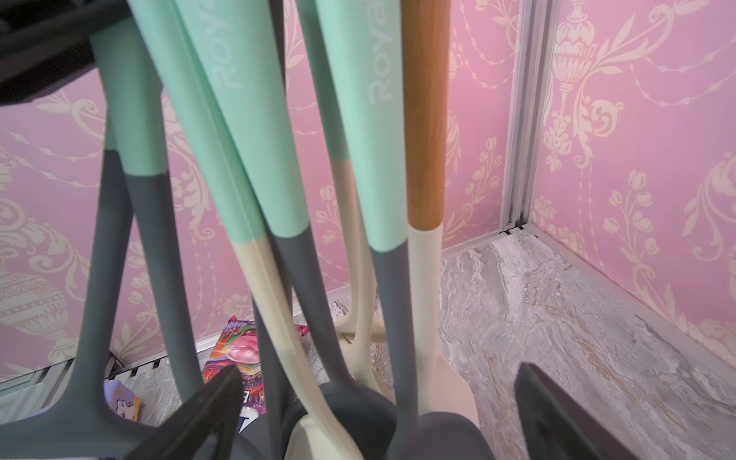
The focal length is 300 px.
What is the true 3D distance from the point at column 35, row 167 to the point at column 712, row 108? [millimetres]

Somewhere around 716 millimetres.

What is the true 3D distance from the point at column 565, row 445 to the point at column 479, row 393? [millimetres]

Somewhere around 312 millimetres.

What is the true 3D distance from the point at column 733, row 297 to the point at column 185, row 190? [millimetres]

Somewhere around 645 millimetres.

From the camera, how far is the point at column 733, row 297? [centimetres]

31.5 centimetres from the camera.

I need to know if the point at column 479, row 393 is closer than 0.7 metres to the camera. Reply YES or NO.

YES.

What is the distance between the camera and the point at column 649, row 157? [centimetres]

35.0 centimetres.

